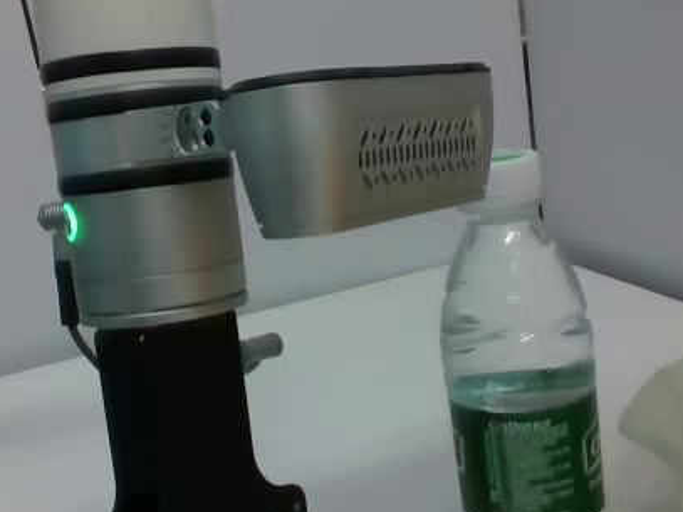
Operator: Is the spot at pixel x=643, y=353 or the spot at pixel x=323, y=464 the nearer one?
Robot: The spot at pixel x=323, y=464
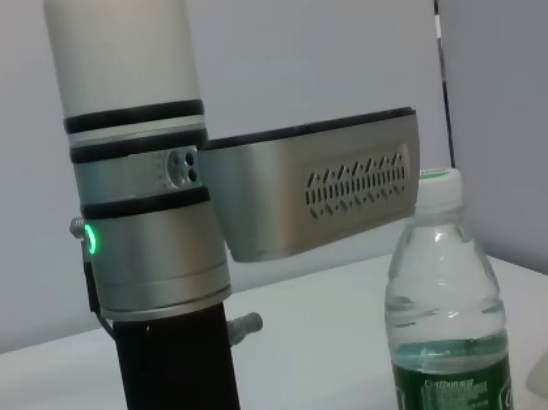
Operator: Is the bottle at x=453, y=349 or the spot at pixel x=140, y=209 the nearer one?
Robot: The spot at pixel x=140, y=209
